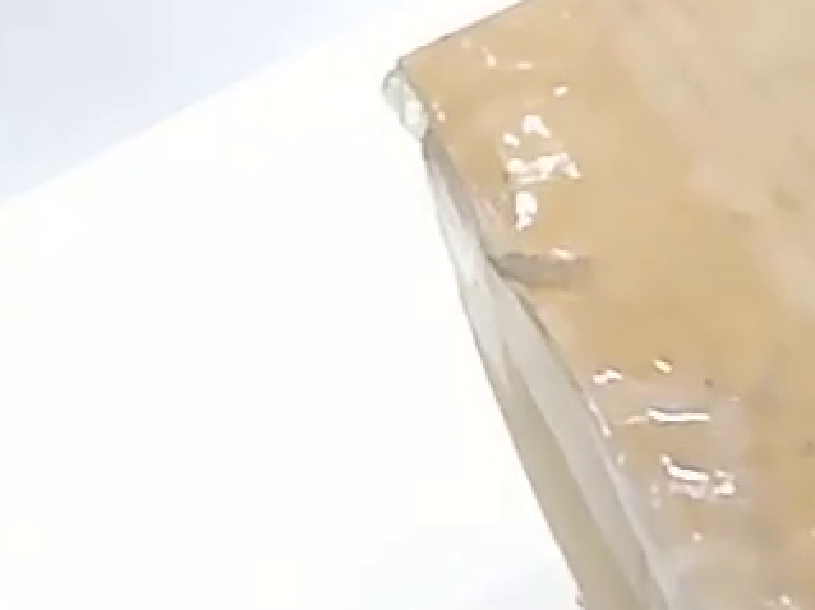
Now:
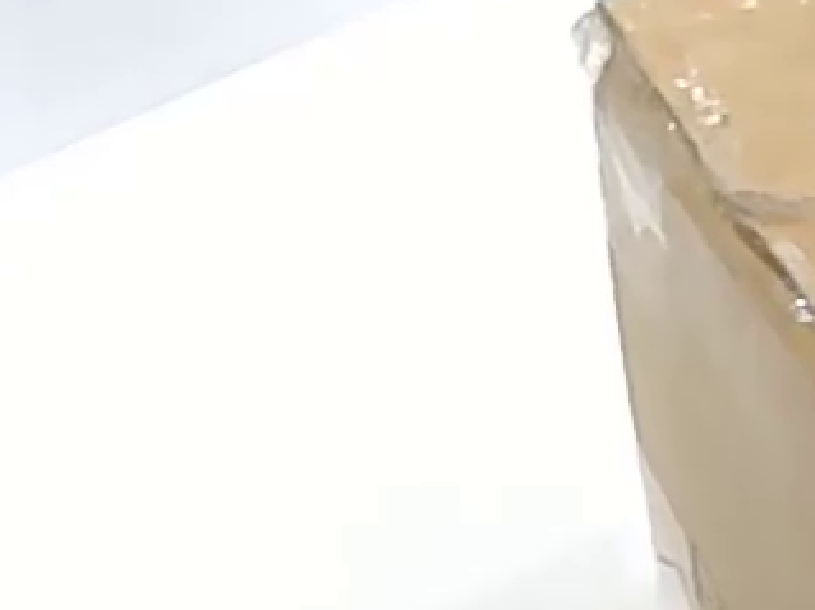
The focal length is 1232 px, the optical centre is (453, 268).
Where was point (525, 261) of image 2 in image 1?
[434, 286]
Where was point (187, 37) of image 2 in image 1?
[163, 84]
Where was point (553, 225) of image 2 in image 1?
[462, 248]
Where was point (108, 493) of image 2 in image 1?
[19, 550]
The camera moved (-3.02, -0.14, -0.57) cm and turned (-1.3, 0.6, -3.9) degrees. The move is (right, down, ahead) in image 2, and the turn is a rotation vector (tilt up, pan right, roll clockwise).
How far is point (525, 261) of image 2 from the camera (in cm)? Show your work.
In image 1: (434, 286)
Lens distortion: small
With the camera's turn undone = (434, 286) rotated by (1.3, -0.6, 3.9) degrees = (421, 256)
Disparity in x = 421 - 525 = -104 px
Pixels from centre = 421 - 453 = -32 px
Depth = (focal length * move right - pixels from centre * move ahead) / disparity = (1232 * (-3.02) - (-32) * (-0.57)) / (-104) = (-3720.64 - 18.24) / (-104) = -3738.88 / (-104) = 36.0 cm
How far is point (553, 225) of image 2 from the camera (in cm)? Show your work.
In image 1: (462, 248)
Lens distortion: small
With the camera's turn undone = (462, 248) rotated by (1.3, -0.6, 3.9) degrees = (451, 220)
Disparity in x = 451 - 553 = -102 px
Pixels from centre = 451 - 453 = -2 px
Depth = (focal length * move right - pixels from centre * move ahead) / disparity = (1232 * (-3.02) - (-2) * (-0.57)) / (-102) = (-3720.64 - 1.14) / (-102) = -3721.78 / (-102) = 36.5 cm
